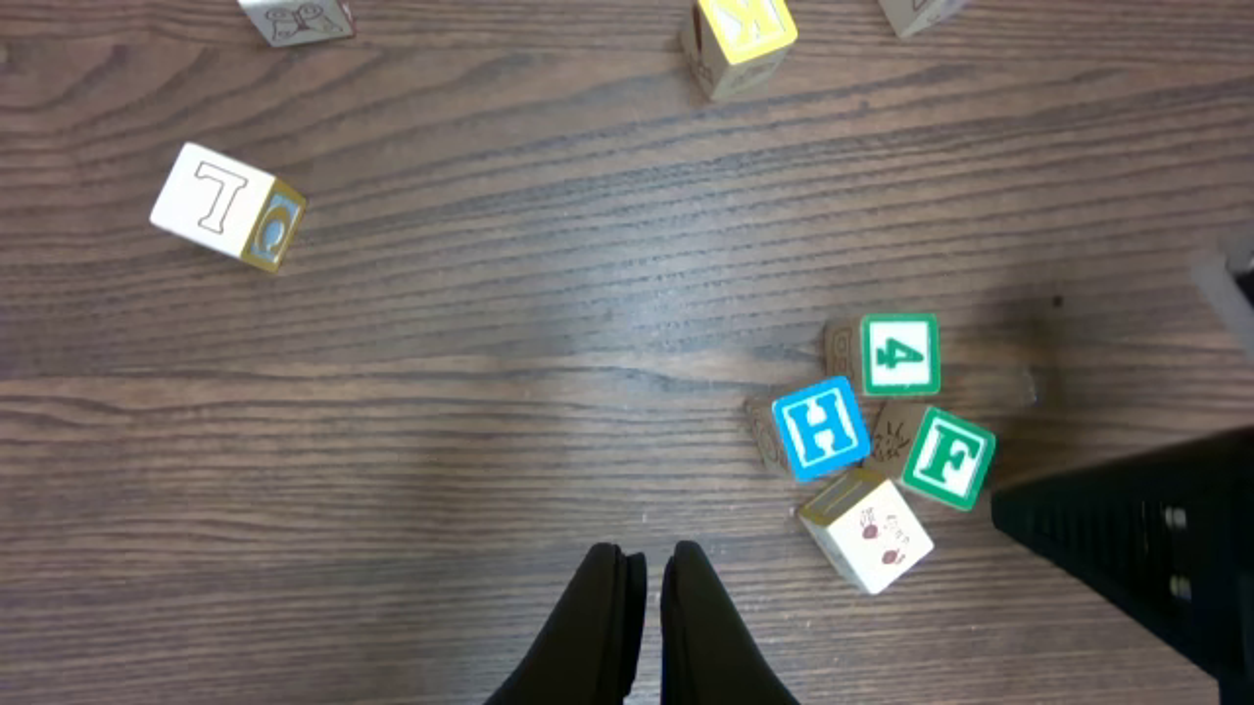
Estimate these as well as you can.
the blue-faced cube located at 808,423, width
It measures about 1.5 inches.

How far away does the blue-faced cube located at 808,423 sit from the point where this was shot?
That's 8.8 inches.

